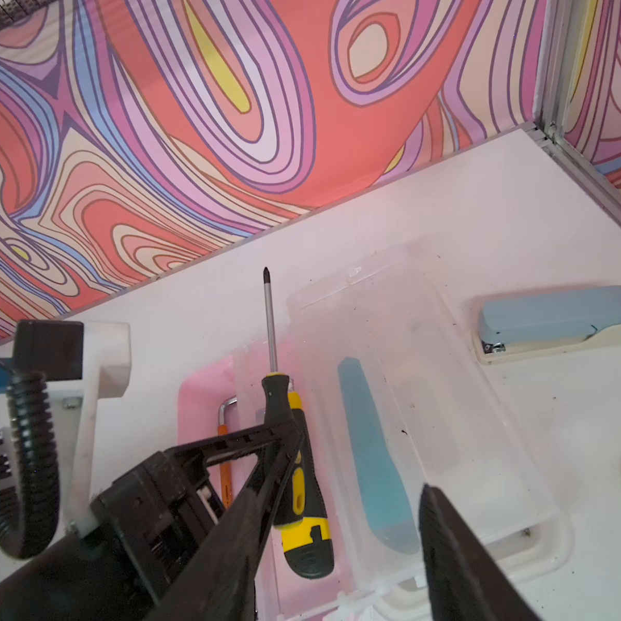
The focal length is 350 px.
Counting everything to the gripper's right as seen by the camera, is the blue stapler at 560,322 one of the things counted?
(A) no (B) yes
B

Would the blue stapler at 560,322 be left of centre in a horizontally flipped copy of this image?
(A) yes (B) no
A

